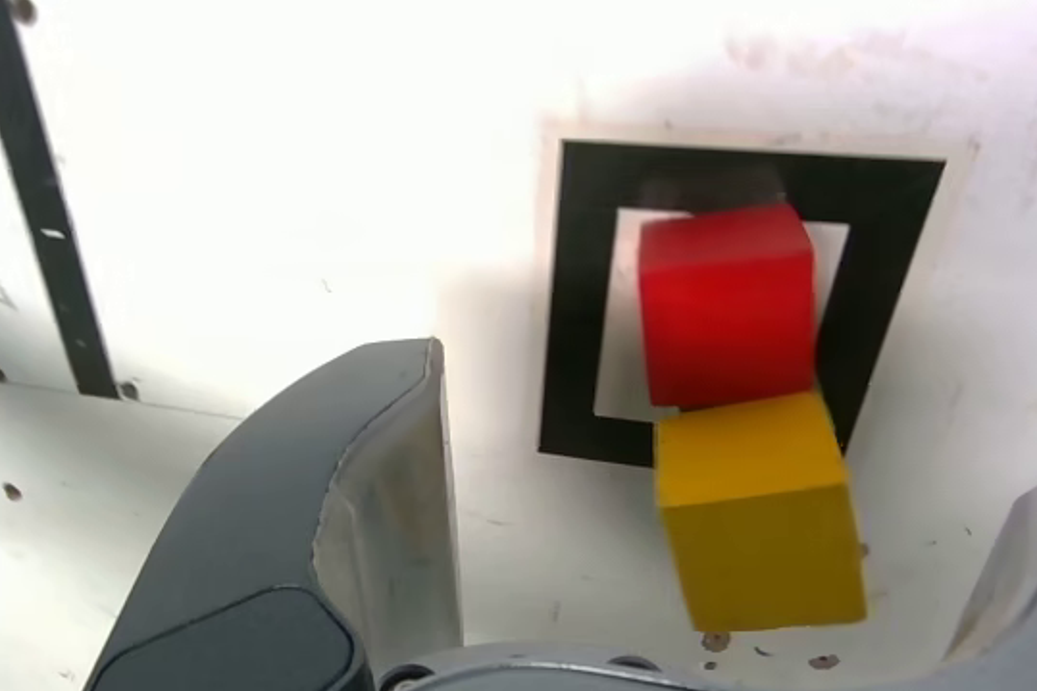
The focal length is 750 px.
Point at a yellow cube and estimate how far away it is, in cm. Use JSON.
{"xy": [751, 474], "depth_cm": 17.0}
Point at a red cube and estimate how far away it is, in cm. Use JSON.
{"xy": [724, 280], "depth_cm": 17.7}
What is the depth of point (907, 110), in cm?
18.5
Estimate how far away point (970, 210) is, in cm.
19.3
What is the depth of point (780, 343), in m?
0.181
